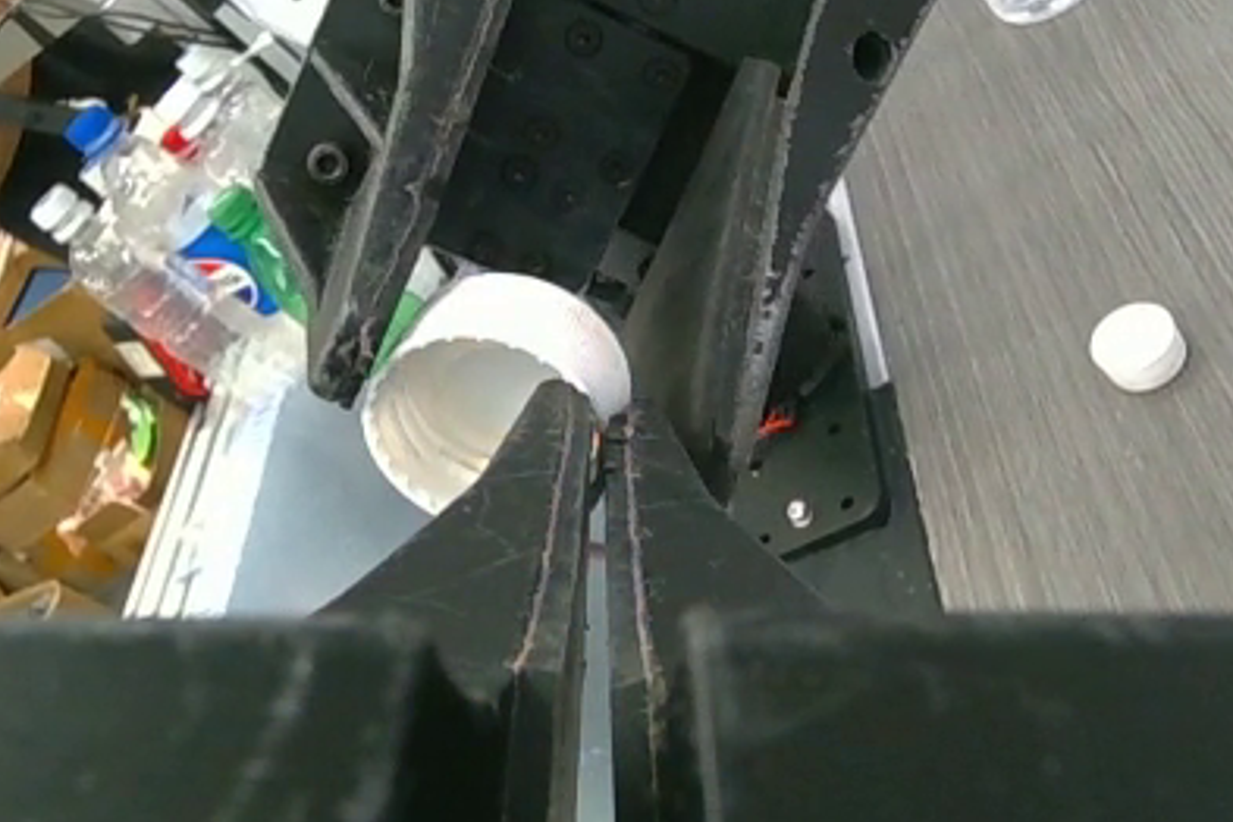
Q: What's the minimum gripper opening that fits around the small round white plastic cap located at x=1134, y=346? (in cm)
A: 3.1 cm
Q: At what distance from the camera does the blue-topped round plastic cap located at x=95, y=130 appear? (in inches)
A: 30.0 in
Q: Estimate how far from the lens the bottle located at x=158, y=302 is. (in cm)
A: 84.8 cm
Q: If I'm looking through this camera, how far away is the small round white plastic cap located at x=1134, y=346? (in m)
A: 0.445 m
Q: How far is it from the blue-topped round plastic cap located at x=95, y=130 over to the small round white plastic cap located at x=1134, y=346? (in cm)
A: 61.4 cm
